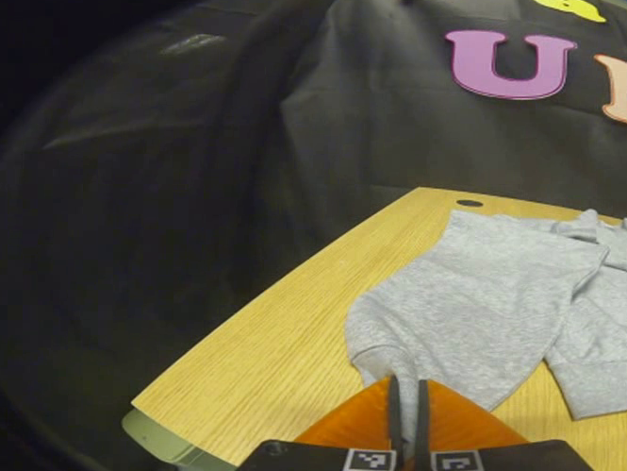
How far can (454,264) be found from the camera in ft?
0.862

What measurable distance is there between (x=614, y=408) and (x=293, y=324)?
0.226 metres

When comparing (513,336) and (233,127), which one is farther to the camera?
(233,127)

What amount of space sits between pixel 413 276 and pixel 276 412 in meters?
0.169

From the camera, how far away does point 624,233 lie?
28.8 centimetres

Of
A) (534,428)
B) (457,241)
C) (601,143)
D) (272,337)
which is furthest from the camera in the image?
(601,143)

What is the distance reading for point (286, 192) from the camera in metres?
0.762

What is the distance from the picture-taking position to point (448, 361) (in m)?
0.146

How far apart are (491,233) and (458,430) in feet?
0.952

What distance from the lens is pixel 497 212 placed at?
1.569 feet

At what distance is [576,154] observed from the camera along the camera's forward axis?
47.3cm

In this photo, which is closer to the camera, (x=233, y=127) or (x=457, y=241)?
(x=457, y=241)

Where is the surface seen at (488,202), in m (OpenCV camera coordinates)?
(0.361, -0.090, 0.555)

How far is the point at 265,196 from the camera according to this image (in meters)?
0.745

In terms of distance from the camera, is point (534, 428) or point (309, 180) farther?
point (309, 180)

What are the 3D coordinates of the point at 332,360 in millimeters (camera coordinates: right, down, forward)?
(8, 87, 174)

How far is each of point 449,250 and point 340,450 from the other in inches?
10.93

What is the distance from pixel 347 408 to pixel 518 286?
19.5 centimetres

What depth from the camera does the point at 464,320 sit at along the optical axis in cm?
18.1

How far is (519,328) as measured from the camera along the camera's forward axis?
159 mm

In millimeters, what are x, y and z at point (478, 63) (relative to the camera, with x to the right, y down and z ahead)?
(316, -461, 506)

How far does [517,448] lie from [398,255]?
0.275 m

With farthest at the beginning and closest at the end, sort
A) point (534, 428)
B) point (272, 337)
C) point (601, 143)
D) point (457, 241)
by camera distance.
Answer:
point (601, 143) > point (457, 241) > point (272, 337) > point (534, 428)
